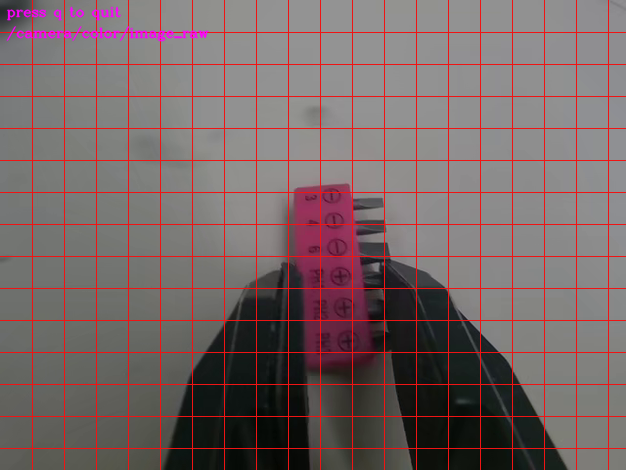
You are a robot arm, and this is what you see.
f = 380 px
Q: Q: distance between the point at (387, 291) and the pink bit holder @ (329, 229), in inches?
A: 0.9
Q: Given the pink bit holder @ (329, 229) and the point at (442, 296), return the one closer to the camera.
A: point at (442, 296)
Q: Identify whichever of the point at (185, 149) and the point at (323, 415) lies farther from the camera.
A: point at (185, 149)
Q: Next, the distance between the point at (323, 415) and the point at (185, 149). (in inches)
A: 3.8
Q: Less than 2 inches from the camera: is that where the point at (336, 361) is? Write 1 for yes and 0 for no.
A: 0
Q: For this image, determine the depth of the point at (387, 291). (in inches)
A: 3.5
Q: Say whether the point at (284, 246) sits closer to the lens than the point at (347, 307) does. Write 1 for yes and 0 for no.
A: 0
